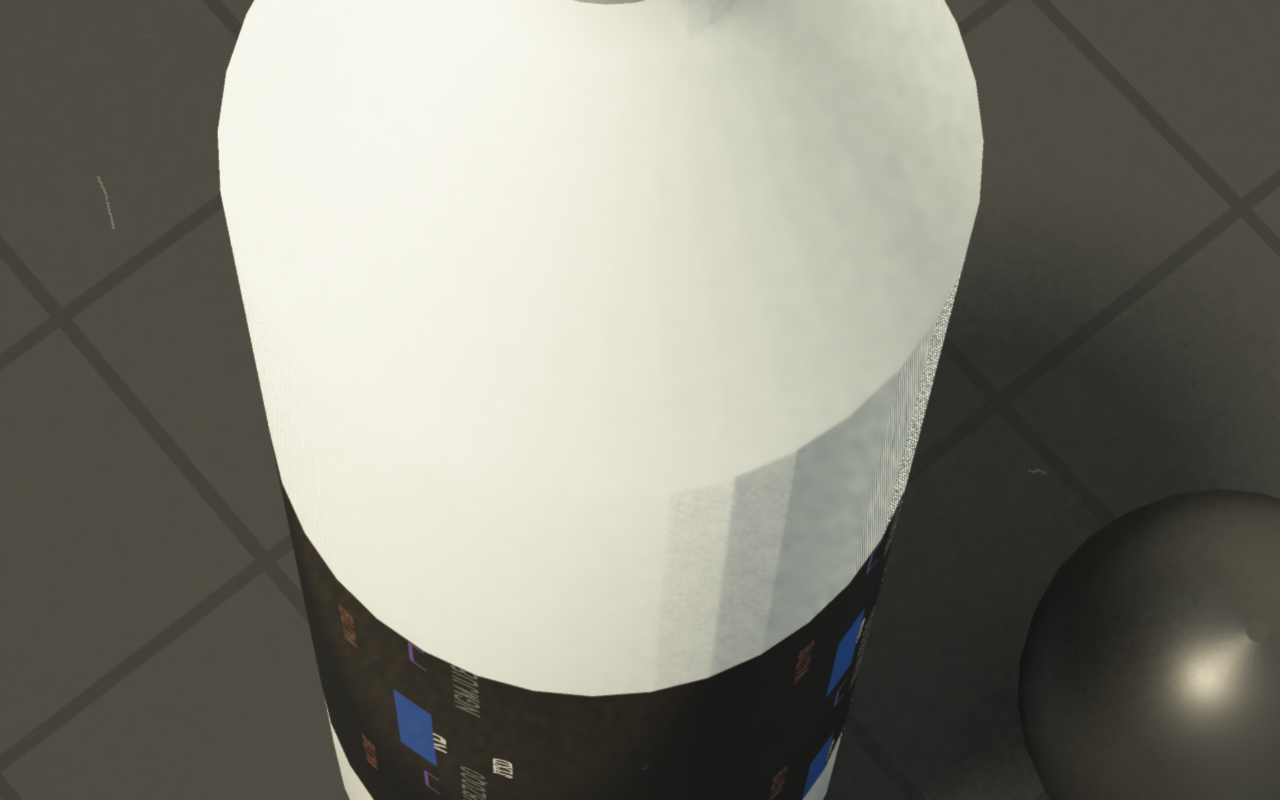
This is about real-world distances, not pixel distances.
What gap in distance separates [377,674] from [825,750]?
9.7 cm

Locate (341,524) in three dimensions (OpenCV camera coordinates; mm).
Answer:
(-37, 15, 464)

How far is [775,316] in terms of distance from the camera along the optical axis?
403 mm

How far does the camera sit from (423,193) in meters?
0.394

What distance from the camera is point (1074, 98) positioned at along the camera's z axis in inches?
27.17

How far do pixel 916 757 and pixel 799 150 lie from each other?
10.55 inches

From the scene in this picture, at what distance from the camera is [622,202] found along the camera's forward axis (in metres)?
0.387

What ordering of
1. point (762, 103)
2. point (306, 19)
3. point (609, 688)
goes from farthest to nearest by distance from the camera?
point (609, 688), point (306, 19), point (762, 103)

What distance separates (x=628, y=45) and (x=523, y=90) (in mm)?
13

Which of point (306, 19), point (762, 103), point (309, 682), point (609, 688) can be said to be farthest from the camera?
point (309, 682)

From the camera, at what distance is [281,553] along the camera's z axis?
655 millimetres

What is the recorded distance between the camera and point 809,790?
0.602 m

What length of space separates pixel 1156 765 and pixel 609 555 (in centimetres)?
18.0

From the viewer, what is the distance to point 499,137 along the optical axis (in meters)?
0.384

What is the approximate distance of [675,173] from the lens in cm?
38.5

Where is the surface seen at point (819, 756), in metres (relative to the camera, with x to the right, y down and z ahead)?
(0.028, 0.056, 0.584)

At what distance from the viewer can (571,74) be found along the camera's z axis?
1.234 feet

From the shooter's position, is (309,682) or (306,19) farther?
(309,682)

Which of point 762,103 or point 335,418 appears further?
point 335,418

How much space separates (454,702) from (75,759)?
0.157 metres

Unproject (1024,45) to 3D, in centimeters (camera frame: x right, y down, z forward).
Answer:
(7.1, -6.6, 69.4)

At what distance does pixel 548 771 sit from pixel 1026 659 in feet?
0.385
